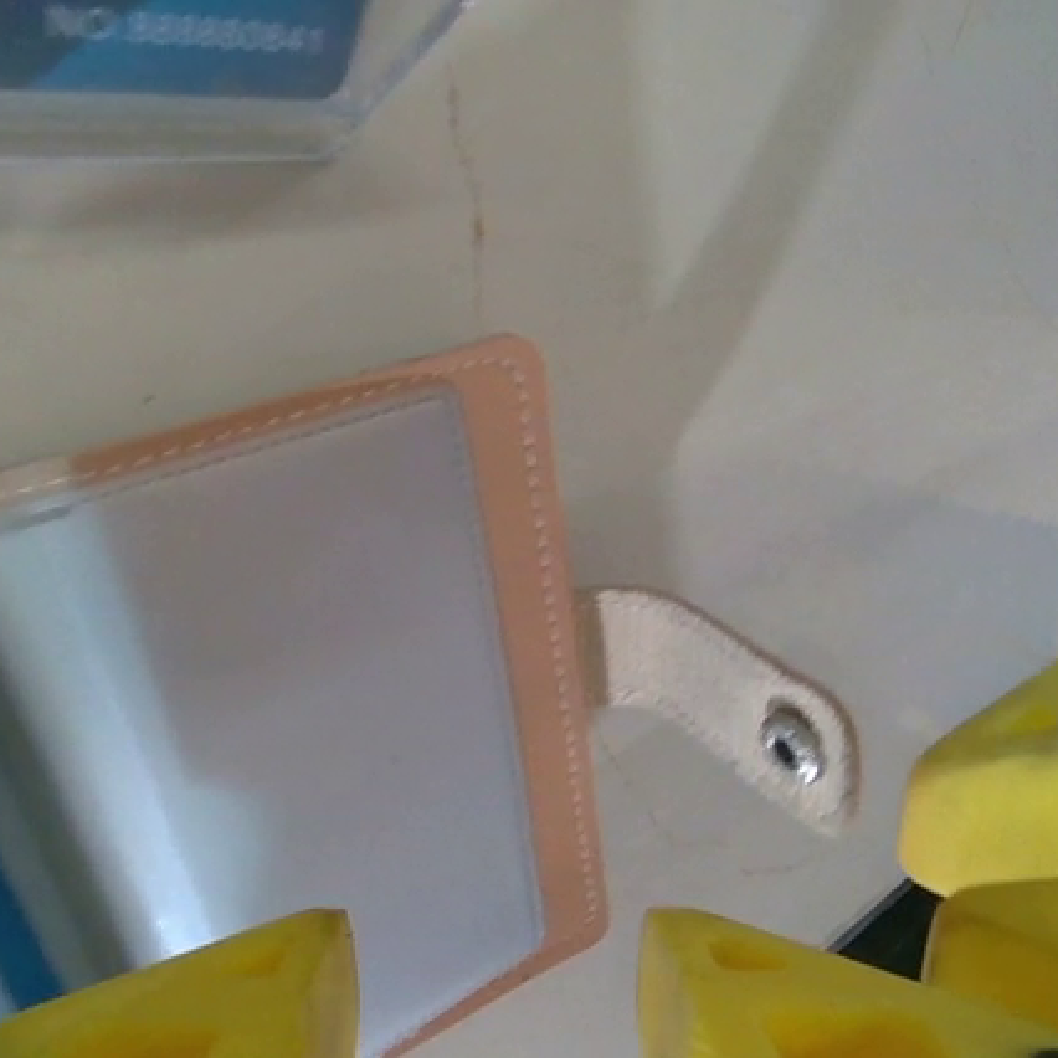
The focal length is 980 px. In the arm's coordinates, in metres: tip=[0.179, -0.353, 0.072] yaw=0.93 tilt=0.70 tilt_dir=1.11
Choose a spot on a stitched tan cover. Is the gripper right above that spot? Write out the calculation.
Stitched tan cover: at (497, 373)
Where the gripper would land: (286, 788)
Error right in the picture ≈ 0.041 m
Error up in the picture ≈ 0.048 m
Picture right, in the arm's axes = (cos(yaw), sin(yaw)) = (cos(0.93), sin(0.93)) = (0.598, 0.802)
Picture up, in the arm's axes = (-sin(yaw), cos(yaw)) = (-0.802, 0.598)
Move = error right · picture right + error up · picture up = 0.041 · (0.598, 0.802) + 0.048 · (-0.802, 0.598) = (-0.014, 0.062) m
Target = tip + move = (0.179, -0.353) + (-0.014, 0.062) = (0.165, -0.291) m
Distance to move = √((-0.014)² + 0.062²) = 0.064 m
Lined up (within 0.02 m)? 0.064 ≥ 0.02, so no
